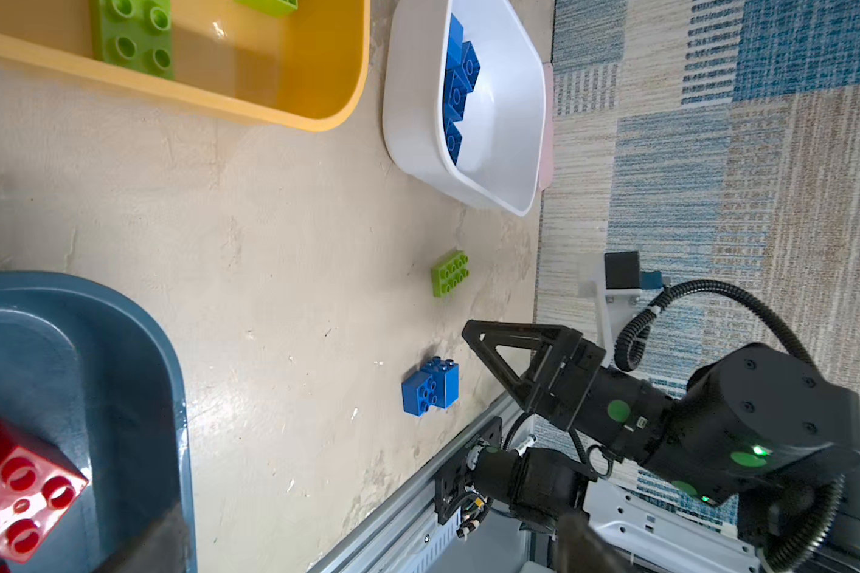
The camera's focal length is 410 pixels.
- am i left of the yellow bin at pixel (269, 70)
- no
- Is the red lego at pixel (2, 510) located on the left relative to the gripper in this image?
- yes
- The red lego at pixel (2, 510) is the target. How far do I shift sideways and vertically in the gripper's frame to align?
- left 13.4 centimetres / down 3.8 centimetres
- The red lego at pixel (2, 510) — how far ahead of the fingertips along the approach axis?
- about 3.7 centimetres
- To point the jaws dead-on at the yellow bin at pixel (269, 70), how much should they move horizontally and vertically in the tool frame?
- left 6.6 centimetres / up 9.7 centimetres
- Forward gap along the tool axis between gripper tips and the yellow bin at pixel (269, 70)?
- about 22.3 centimetres
